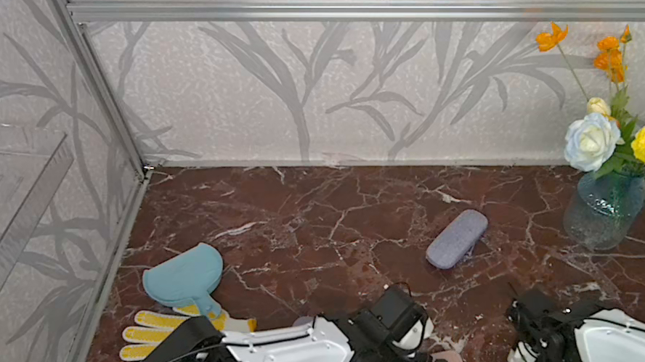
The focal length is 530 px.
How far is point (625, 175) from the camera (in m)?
0.960
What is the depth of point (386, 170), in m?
1.227
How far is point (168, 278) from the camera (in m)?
1.031
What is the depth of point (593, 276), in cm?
104.7
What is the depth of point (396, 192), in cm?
118.5
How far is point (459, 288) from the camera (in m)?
1.026
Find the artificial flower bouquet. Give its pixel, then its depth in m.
(628, 153), 0.862 m
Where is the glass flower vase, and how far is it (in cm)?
(602, 207), 100.9 cm
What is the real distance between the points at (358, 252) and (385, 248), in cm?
5.5
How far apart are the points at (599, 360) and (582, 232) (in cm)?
54.3
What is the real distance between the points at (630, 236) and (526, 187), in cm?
23.6
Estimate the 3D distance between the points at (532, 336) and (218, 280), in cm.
59.0
